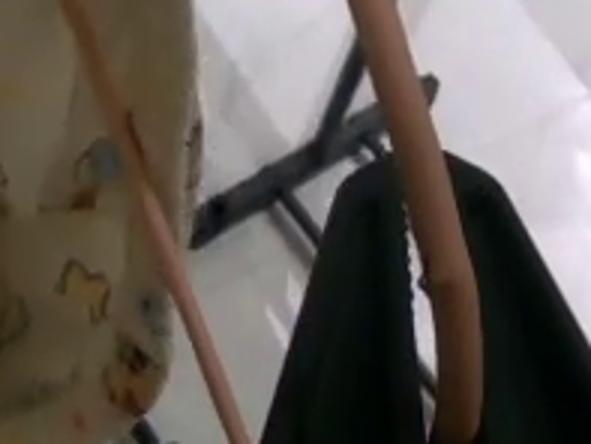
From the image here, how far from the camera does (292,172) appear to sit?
1.02m

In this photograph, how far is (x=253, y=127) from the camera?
3.417ft

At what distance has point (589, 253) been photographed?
3.357 ft

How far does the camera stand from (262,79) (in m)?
1.07

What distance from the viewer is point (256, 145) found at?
3.390 ft

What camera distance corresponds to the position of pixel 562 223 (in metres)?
1.03

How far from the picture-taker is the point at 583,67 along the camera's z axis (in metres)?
1.11

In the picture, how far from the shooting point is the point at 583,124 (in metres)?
1.08

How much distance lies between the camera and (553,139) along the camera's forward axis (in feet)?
3.51
